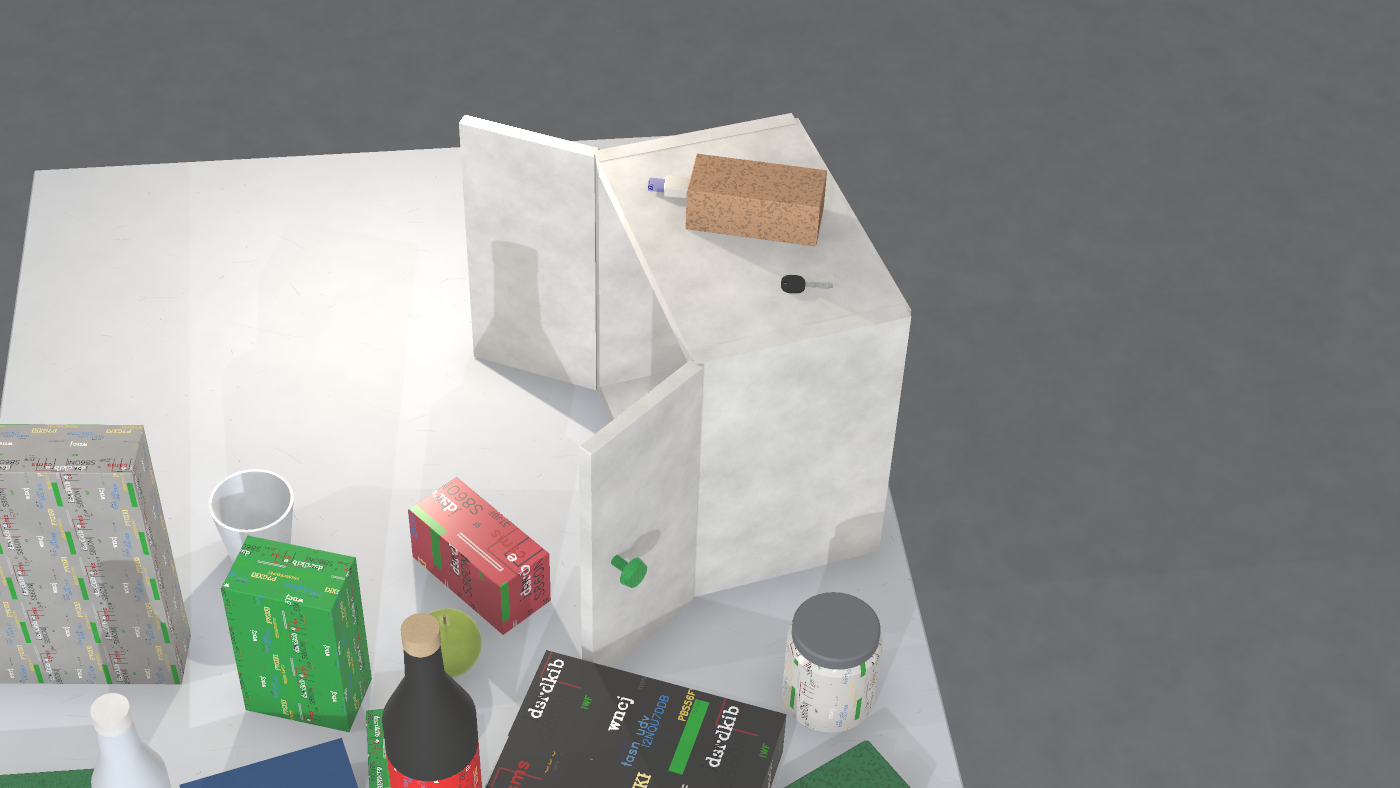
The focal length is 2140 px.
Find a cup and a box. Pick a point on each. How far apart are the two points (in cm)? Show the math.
Cup: pixel (252, 508), depth ≈ 208.3 cm
Box: pixel (755, 199), depth ≈ 192.1 cm
Offset in the image plane ≈ 56.2 cm
Depth offset = 208.3 - 192.1 = 16.2 cm
Distance = sqrt(offset in the image plane^2 + depth offset^2) = sqrt(56.2^2 + 16.2^2) = 58.5 cm
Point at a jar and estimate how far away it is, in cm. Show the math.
Position in the image: (832, 662)
Opposite edges: (821, 731), (841, 593)
Span in pixels = sqrt((841 - 821)^2 + (731 - 593)^2) = 139 px
Real span ≈ 12.8 cm
Distance = focal length * real span / span in pixels = 2140 * 12.8 / 139 = 197.1 cm
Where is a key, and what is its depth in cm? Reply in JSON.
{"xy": [800, 284], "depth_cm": 190.9}
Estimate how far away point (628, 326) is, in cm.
219.1
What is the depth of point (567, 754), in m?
1.865
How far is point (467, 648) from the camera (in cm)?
195.9
